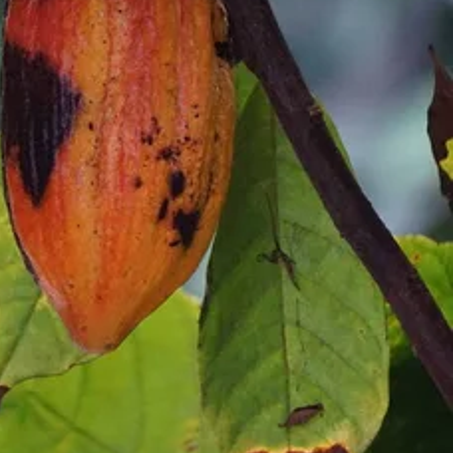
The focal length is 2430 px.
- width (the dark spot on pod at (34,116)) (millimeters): 24
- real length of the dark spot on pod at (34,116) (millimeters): 48
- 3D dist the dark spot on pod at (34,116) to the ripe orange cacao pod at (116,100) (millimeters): 28
